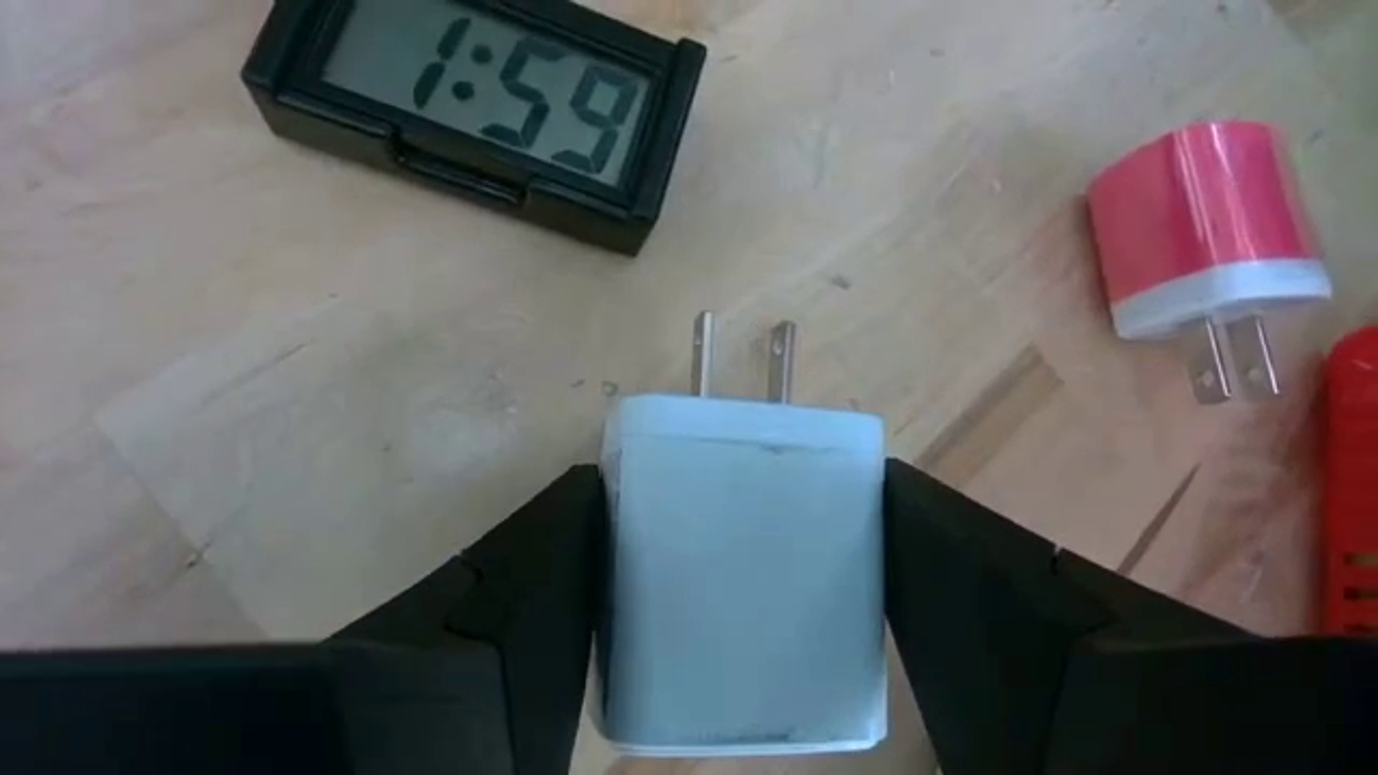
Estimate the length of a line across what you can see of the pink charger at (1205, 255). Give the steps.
Real span ≈ 5.1 cm
Opposite edges: (1166, 137), (1249, 386)
Span in pixels = sqrt((1249 - 1166)^2 + (386 - 137)^2) = 262 px
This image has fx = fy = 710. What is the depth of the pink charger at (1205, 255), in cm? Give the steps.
Distance = focal length * real span / span in pixels = 710 * 5.1 / 262 = 13.8 cm
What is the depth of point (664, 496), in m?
0.092
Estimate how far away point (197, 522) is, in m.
0.101
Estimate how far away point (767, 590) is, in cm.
9.3
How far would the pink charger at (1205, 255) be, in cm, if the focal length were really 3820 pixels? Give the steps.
Distance = focal length * real span / span in pixels = 3820 * 5.1 / 262 = 74.4 cm
